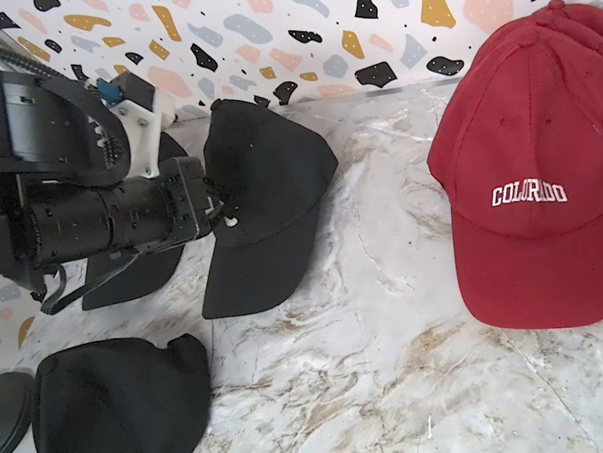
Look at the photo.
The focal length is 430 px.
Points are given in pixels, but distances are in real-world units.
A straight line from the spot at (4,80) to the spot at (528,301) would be 40 centimeters long.
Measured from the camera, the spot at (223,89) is 76 centimeters away.
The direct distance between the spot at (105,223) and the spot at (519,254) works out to 34 centimeters.
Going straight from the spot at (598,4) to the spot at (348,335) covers 43 centimeters.
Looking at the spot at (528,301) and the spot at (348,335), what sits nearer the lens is the spot at (528,301).
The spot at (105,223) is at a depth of 38 centimeters.
